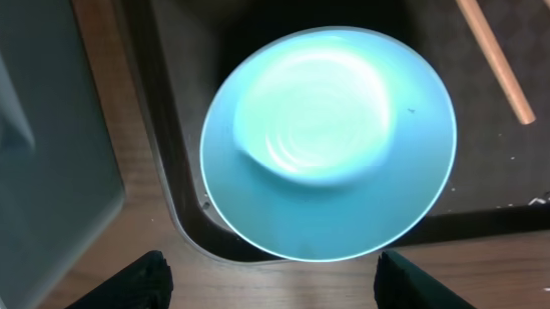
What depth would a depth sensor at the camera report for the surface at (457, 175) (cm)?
The depth is 21.3 cm.

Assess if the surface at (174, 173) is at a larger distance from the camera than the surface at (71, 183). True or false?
True.

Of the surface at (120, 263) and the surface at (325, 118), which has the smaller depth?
It looks like the surface at (325, 118) is nearer.

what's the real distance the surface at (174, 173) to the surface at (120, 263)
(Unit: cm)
approx 9.1 cm

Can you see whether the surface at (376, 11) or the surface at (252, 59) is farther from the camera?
It's the surface at (376, 11).

